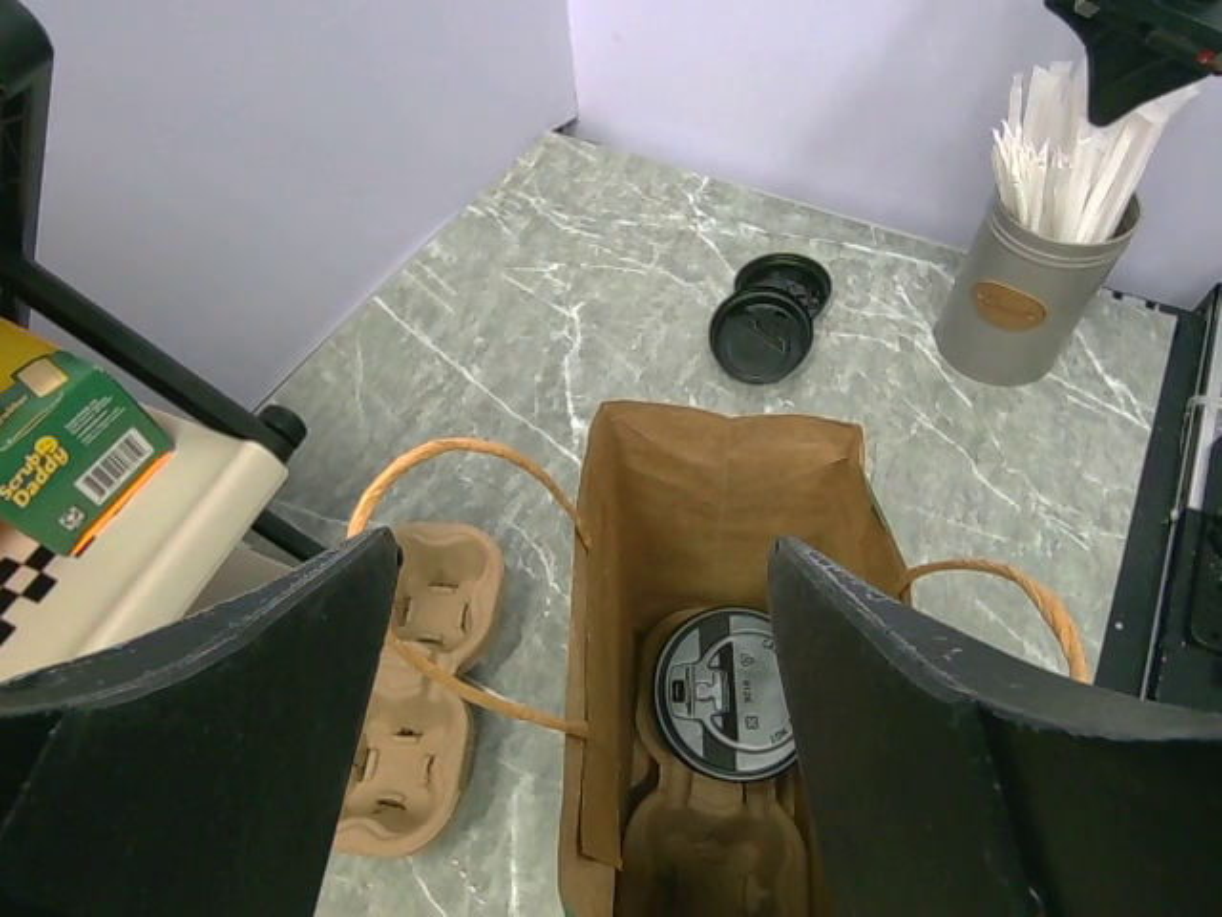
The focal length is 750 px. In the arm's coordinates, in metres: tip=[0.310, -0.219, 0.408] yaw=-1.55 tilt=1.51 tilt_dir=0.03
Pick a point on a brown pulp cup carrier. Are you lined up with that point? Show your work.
Brown pulp cup carrier: pixel (379, 830)
Where the gripper would land, going straight down: (647, 848)
Error right in the image ≈ -0.155 m
Error up in the image ≈ 0.007 m
Image right, in the arm's axes = (cos(yaw), sin(yaw)) = (cos(-1.55), sin(-1.55)) = (0.021, -1.000)
Image up, in the arm's axes = (-sin(yaw), cos(yaw)) = (1.000, 0.021)
Move = error right · image right + error up · image up = -0.155 · (0.021, -1.000) + 0.007 · (1.000, 0.021) = (0.004, 0.155) m
Target = tip + move = (0.310, -0.219) + (0.004, 0.155) = (0.314, -0.064) m
Distance to move = √(0.004² + 0.155²) = 0.155 m
Lined up (within 0.02 m)? 0.155 ≥ 0.02, so no
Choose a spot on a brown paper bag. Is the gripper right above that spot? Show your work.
Brown paper bag: pixel (690, 495)
Where the gripper would land, going straight down: (647, 848)
Error right in the image ≈ 0.030 m
Error up in the image ≈ 0.130 m
Image right, in the arm's axes = (cos(yaw), sin(yaw)) = (cos(-1.55), sin(-1.55)) = (0.021, -1.000)
Image up, in the arm's axes = (-sin(yaw), cos(yaw)) = (1.000, 0.021)
Move = error right · image right + error up · image up = 0.030 · (0.021, -1.000) + 0.130 · (1.000, 0.021) = (0.131, -0.027) m
Target = tip + move = (0.310, -0.219) + (0.131, -0.027) = (0.441, -0.246) m
Distance to move = √(0.131² + (-0.027)²) = 0.134 m
Lined up (within 0.02 m)? 0.134 ≥ 0.02, so no
